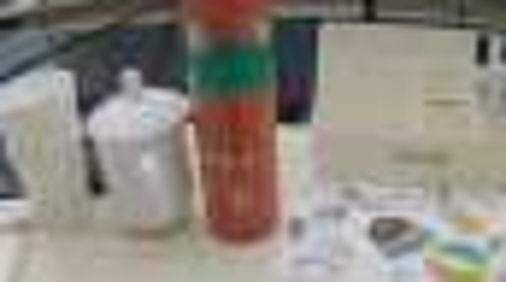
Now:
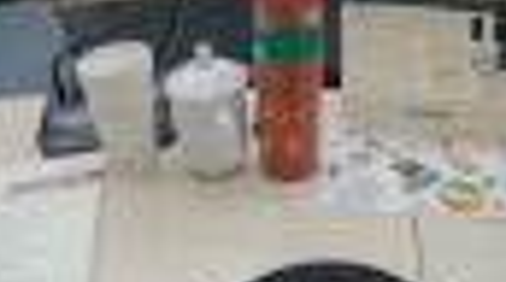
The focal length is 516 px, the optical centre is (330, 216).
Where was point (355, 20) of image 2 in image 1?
[336, 42]
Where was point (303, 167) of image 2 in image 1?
[256, 225]
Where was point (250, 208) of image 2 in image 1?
[187, 276]
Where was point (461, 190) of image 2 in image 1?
[458, 257]
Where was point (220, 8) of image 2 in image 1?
hidden
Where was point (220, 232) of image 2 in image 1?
out of view
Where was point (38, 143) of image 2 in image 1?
out of view
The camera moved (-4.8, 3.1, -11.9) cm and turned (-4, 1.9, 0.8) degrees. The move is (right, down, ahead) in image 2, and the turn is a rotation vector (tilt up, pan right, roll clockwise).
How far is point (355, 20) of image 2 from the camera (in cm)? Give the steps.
In image 1: (336, 42)
Lens distortion: too large to triangulate
Estimated depth ≈ 66.4 cm
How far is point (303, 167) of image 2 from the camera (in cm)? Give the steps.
In image 1: (256, 225)
Lens distortion: small
Corrected for the turn = (256, 225) rotated by (4, -1.9, -0.8) degrees = (238, 190)
Disparity in x = 238 − 303 = -65 px
Pixels from centre = 238 − 330 = -92 px
Depth = (focal length × move right − pixels from centre × move ahead) ÷ disparity = (516 × (-4.8) − (-92) × (-11.9)) ÷ (-65) = (-2476.8 − 1094.8) ÷ (-65) = -3571.6 ÷ (-65) = 54.9 cm
